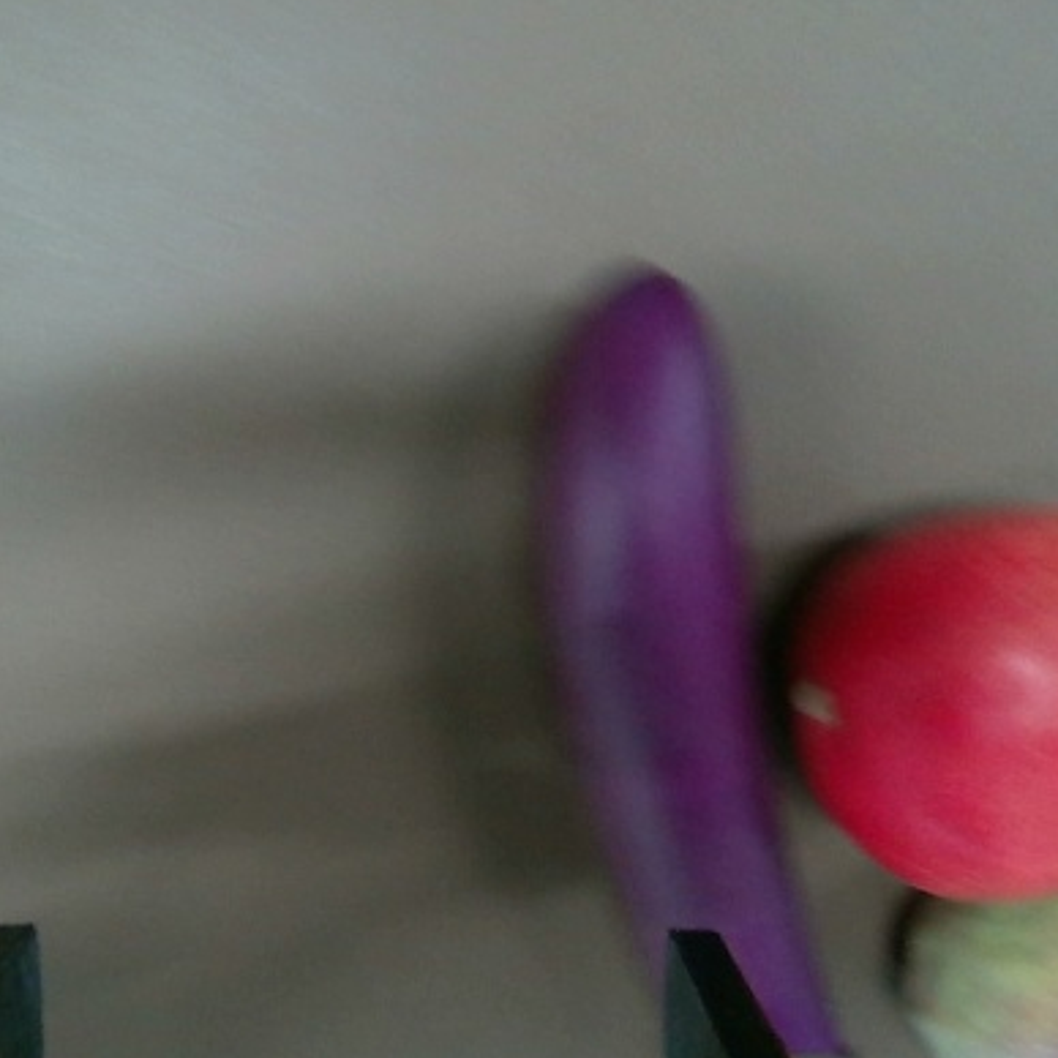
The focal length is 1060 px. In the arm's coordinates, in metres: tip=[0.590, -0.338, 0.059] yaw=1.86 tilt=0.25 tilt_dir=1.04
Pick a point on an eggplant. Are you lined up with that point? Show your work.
Eggplant: pixel (661, 759)
Spot straight below the gripper: (321, 758)
Gap right in the image ≈ 0.067 m
Gap up in the image ≈ 0.006 m
Image right, in the arm's axes = (cos(yaw), sin(yaw)) = (cos(1.86), sin(1.86)) = (-0.285, 0.958)
Image up, in the arm's axes = (-sin(yaw), cos(yaw)) = (-0.958, -0.285)
Move = gap right × image right + gap up × image up = 0.067 × (-0.285, 0.958) + 0.006 × (-0.958, -0.285) = (-0.025, 0.062) m
Target = tip + move = (0.590, -0.338) + (-0.025, 0.062) = (0.565, -0.276) m
Distance to move = √((-0.025)² + 0.062²) = 0.067 m
Lined up (within 0.02 m)? 0.067 ≥ 0.02, so no
